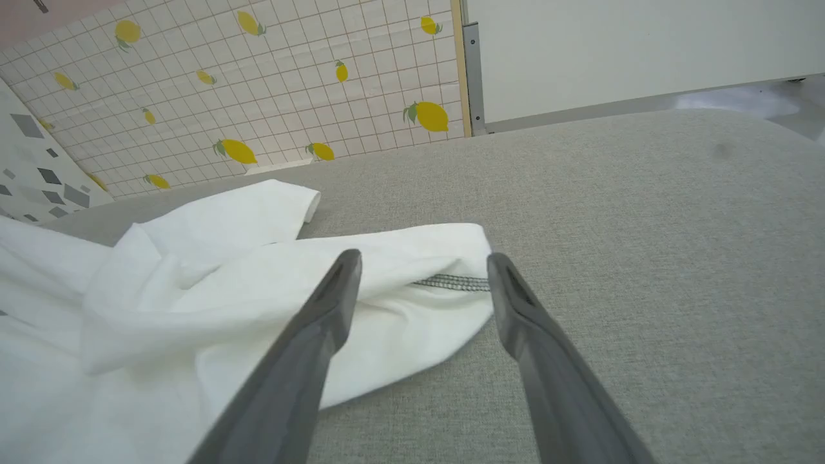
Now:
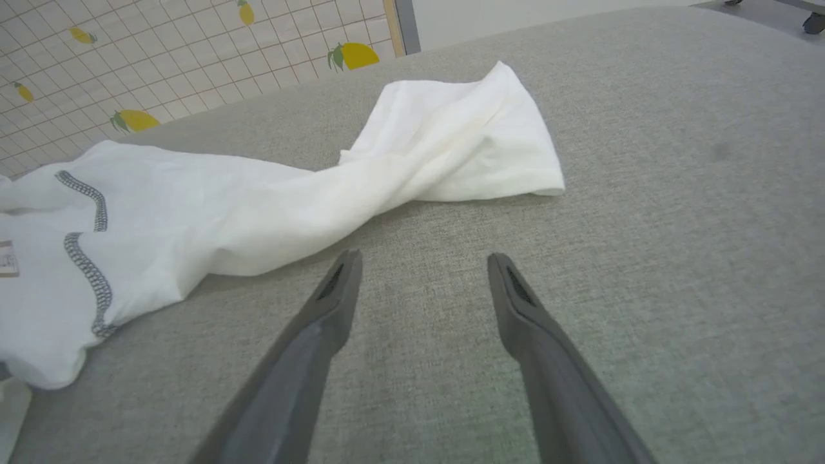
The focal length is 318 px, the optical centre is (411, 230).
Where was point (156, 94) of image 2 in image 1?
[255, 129]
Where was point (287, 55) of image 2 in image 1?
[368, 108]
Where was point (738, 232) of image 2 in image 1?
[748, 324]
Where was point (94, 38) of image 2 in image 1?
[214, 81]
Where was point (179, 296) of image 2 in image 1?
hidden
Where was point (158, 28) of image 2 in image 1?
[268, 77]
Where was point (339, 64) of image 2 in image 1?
[412, 118]
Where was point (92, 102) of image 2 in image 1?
[202, 130]
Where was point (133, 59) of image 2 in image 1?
[243, 100]
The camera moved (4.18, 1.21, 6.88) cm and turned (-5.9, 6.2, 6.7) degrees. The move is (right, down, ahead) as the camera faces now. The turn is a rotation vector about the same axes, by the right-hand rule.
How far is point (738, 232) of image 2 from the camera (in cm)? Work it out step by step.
In image 1: (748, 324)
Lens distortion: too large to triangulate
Estimated depth ~ 11.9 cm
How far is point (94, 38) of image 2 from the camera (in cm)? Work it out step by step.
In image 1: (214, 81)
Lens distortion: too large to triangulate
Estimated depth ~ 64.1 cm
